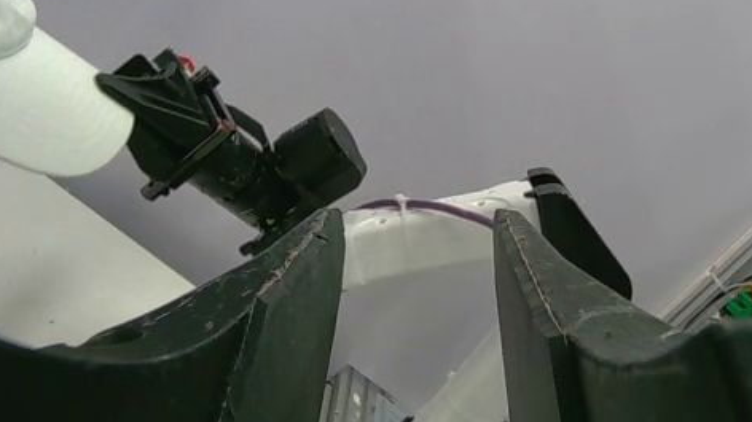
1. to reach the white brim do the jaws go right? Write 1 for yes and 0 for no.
0
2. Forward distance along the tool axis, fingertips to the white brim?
Roughly 150 mm
